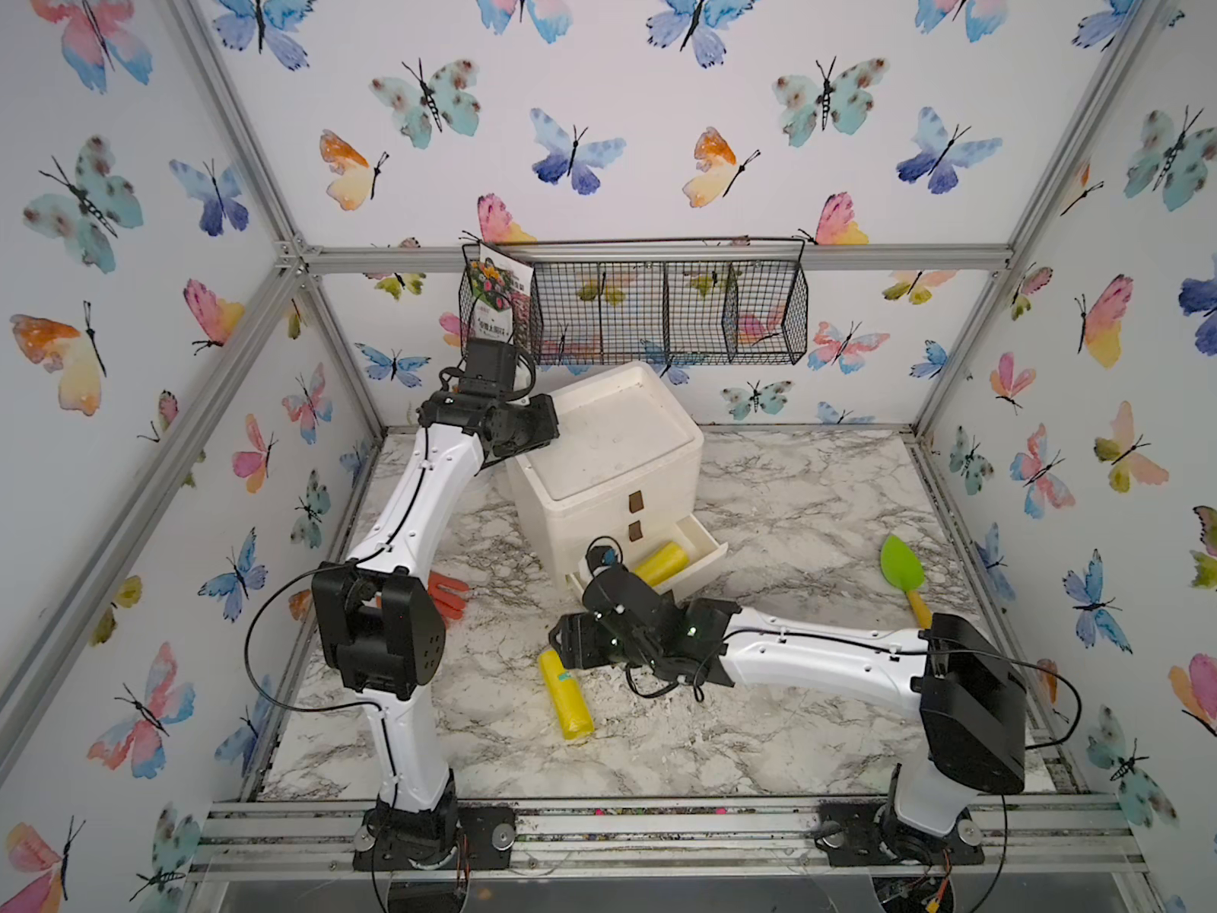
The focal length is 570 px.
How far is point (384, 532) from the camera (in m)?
0.523
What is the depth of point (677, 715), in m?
0.859
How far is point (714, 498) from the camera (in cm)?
111.8
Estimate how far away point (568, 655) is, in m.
0.707
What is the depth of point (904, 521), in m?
1.086
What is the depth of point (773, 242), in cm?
95.3
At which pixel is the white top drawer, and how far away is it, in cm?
(634, 498), 85.5 cm
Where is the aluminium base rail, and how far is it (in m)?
(225, 841), 0.761 m
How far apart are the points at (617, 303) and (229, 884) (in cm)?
99.4
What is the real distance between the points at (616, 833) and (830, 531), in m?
0.626
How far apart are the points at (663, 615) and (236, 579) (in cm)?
66.4
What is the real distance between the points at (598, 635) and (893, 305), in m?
0.812
